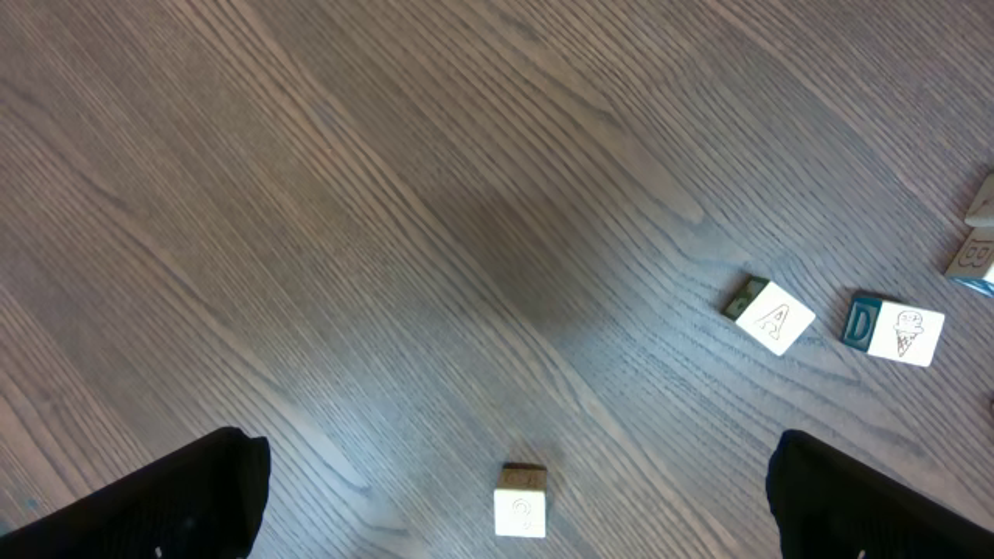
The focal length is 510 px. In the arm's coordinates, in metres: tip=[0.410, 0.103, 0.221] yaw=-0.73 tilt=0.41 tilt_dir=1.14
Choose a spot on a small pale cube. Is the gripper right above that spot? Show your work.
Small pale cube: at (519, 494)
Where the gripper would land: (542, 311)
Error right in the image ≈ -0.011 m
Error up in the image ≈ -0.108 m
Image right, in the arm's axes = (cos(yaw), sin(yaw)) = (cos(-0.73), sin(-0.73)) = (0.745, -0.667)
Image up, in the arm's axes = (-sin(yaw), cos(yaw)) = (0.667, 0.745)
Move = error right · image right + error up · image up = -0.011 · (0.745, -0.667) + (-0.108) · (0.667, 0.745) = (-0.080, -0.073) m
Target = tip + move = (0.410, 0.103) + (-0.080, -0.073) = (0.330, 0.030) m
Distance to move = √((-0.080)² + (-0.073)²) = 0.108 m
Lined up (within 0.02 m)? 0.108 ≥ 0.02, so no
